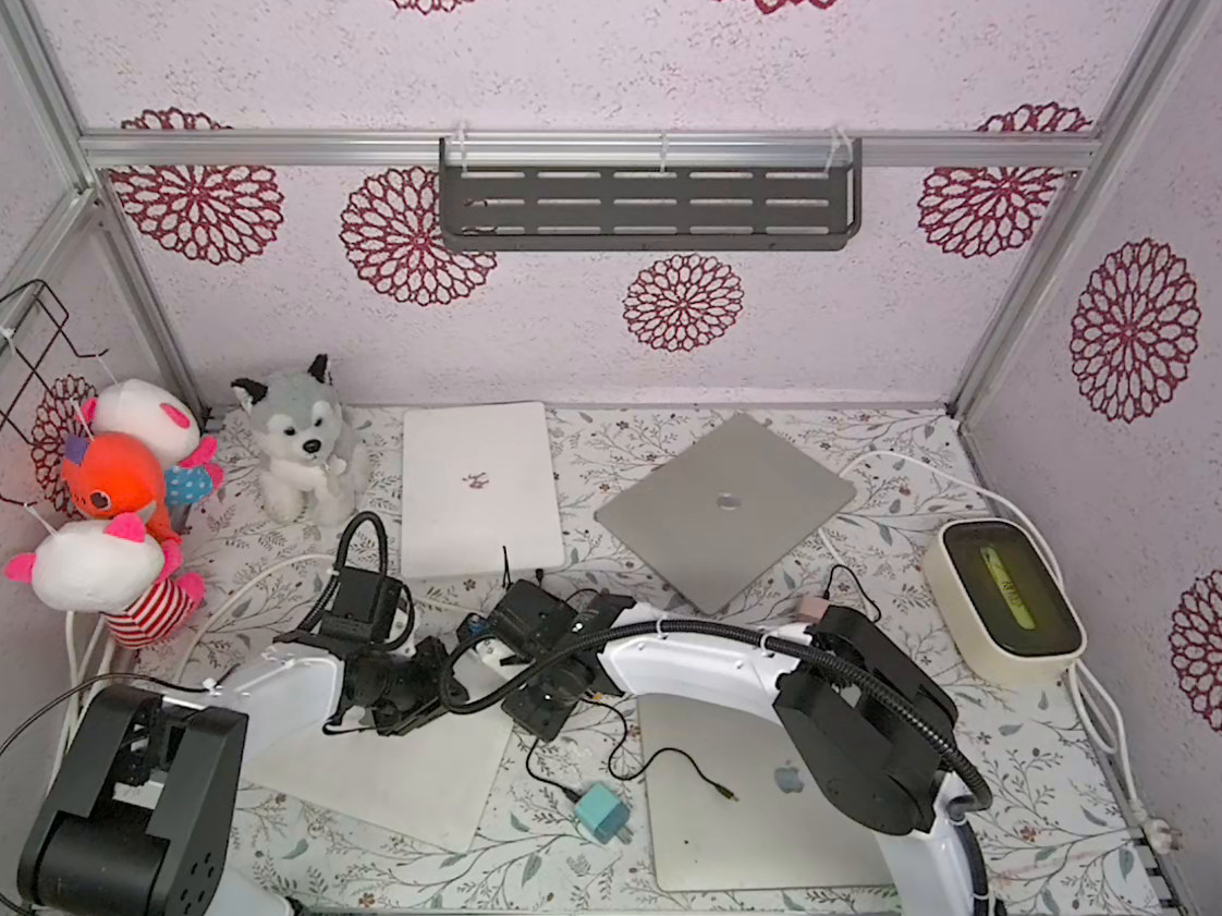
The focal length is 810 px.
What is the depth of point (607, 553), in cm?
107.3
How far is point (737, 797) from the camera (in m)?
0.85
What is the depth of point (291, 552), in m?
1.07
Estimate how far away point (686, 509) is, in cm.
111.4
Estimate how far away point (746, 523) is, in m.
1.10
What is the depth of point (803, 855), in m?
0.82
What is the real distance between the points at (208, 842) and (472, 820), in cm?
41.8
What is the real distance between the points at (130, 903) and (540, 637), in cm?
38.2
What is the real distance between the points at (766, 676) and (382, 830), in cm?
48.8
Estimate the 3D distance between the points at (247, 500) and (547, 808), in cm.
59.2
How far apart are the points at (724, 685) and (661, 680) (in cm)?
6.6
